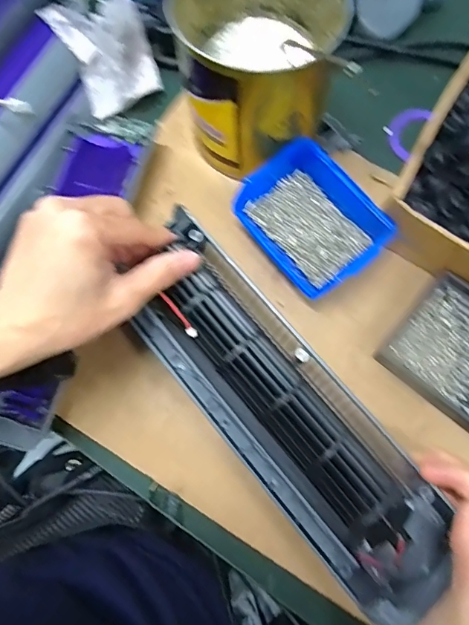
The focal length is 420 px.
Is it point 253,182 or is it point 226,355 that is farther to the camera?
point 253,182

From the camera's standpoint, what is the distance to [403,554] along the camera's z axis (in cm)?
26.1

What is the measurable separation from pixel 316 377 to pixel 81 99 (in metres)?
0.32

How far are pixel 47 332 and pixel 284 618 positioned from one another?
39.0cm

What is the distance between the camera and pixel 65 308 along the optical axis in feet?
0.78

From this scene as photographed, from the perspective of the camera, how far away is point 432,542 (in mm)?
265

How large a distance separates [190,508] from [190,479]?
0.074 ft

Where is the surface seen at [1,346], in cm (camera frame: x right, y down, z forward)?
(-12.8, 1.8, 23.8)

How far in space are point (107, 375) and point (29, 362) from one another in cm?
10.3

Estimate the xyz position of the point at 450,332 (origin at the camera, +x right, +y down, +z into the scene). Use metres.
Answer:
(0.168, 0.016, 0.327)

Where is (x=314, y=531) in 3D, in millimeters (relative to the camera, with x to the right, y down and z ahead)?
(50, 137, 269)

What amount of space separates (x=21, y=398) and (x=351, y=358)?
26.6cm

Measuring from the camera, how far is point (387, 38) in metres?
0.40

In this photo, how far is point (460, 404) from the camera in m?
0.32

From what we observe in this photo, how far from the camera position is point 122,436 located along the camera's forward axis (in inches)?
13.43

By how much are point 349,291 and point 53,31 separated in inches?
13.37

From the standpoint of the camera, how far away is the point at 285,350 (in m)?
0.32

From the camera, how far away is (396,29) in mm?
399

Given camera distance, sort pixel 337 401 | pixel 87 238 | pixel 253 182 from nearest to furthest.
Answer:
pixel 87 238 → pixel 337 401 → pixel 253 182

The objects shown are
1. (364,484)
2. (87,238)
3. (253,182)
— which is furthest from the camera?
(253,182)

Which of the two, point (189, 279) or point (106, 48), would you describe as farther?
point (106, 48)

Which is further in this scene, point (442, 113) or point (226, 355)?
point (442, 113)

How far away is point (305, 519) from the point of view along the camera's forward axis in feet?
0.89
